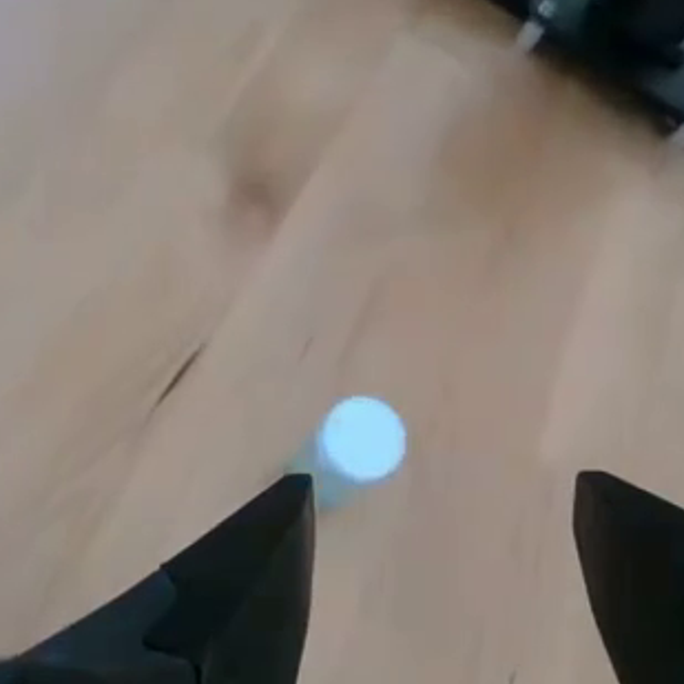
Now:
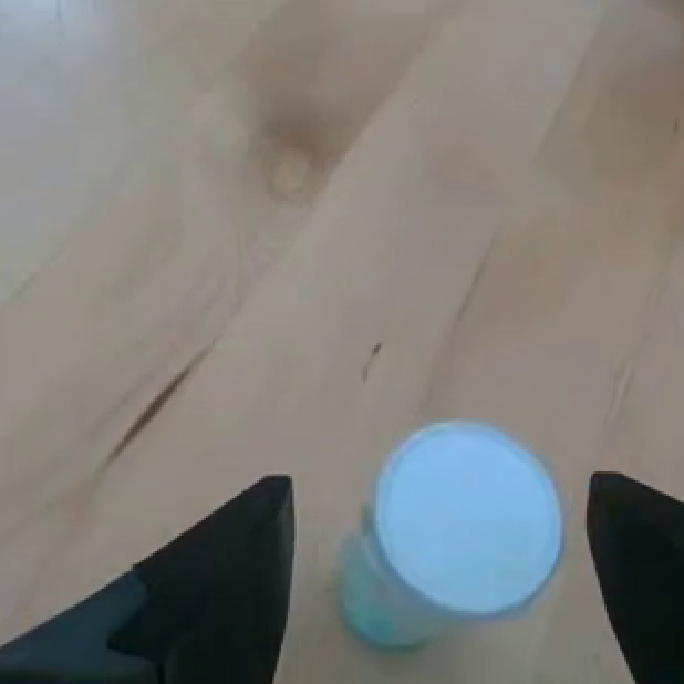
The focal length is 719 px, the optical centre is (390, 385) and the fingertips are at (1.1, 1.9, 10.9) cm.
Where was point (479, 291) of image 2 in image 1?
[373, 303]
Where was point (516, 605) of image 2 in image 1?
[390, 477]
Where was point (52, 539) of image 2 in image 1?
[109, 481]
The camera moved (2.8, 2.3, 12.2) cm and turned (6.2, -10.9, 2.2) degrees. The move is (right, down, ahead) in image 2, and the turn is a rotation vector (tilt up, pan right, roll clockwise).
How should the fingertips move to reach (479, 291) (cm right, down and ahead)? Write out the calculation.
In image 1: (373, 303)
Lens distortion: small
Without the rotation = (373, 303) rotated by (-6.2, 10.9, -2.2) degrees = (509, 379)
Disparity in y = 379 - 291 = 88 px
Pixels from centre = 379 - 385 = -6 px
Depth = (focal length * move down - pixels from centre * move ahead) / disparity = (719 * 2.3 - (-6) * 12.2) / 88 = (1653.7 - (-73.2)) / 88 = 1726.9 / 88 = 19.6 cm
Right of the camera = (x - centre x) * depth / focal length = (479 - 390) * 19.6 / 719 = 2.4 cm
Down from the camera = (y - centre y) * depth / focal length = (291 - 385) * 19.6 / 719 = -2.6 cm
From the fingertips = (right, down, depth) - fingertips = (2.4, -2.6, 19.6) - (1.1, 1.9, 10.9) = (1.3, -4.5, 8.7) cm
Would closing now pinch that exact spot? no
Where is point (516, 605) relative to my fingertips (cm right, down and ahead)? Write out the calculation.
In image 1: (390, 477)
Lens distortion: small
Without the rotation = (390, 477) rotated by (-6.2, 10.9, -2.2) degrees = (535, 558)
Disparity in y = 558 - 605 = -47 px
Pixels from centre = 558 - 385 = 173 px
Depth = (focal length * move down - pixels from centre * move ahead) / disparity = (719 * 2.3 - 173 * 12.2) / (-47) = (1653.7 - 2110.6) / (-47) = -456.9 / (-47) = 9.7 cm
Right of the camera = (x - centre x) * depth / focal length = (516 - 390) * 9.7 / 719 = 1.7 cm
Down from the camera = (y - centre y) * depth / focal length = (605 - 385) * 9.7 / 719 = 3.0 cm
From the fingertips = (right, down, depth) - fingertips = (1.7, 3.0, 9.7) - (1.1, 1.9, 10.9) = (0.6, 1.1, -1.2) cm
Would closing now pinch that exact spot? yes
